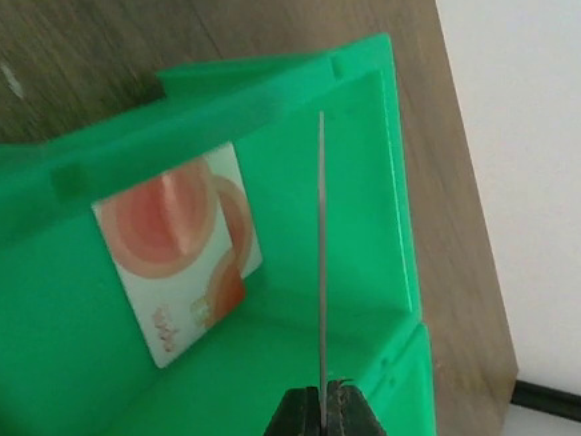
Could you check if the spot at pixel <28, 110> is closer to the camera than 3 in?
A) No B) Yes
A
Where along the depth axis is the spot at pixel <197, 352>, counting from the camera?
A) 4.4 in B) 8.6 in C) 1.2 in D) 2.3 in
B
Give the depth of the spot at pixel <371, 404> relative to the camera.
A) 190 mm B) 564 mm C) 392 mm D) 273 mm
A
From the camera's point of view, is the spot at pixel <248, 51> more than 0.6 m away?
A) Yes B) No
B
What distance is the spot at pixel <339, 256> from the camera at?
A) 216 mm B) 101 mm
A
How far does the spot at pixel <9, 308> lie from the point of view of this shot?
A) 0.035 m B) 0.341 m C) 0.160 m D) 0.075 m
C
